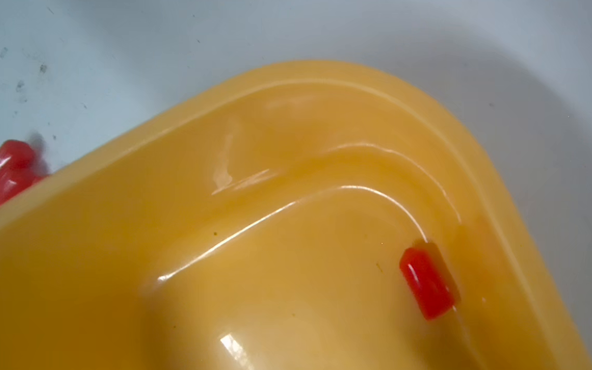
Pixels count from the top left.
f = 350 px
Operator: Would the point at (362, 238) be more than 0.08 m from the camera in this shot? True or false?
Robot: true
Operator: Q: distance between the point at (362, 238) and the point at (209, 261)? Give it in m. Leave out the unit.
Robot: 0.065
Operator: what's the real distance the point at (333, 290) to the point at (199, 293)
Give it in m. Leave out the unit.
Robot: 0.057
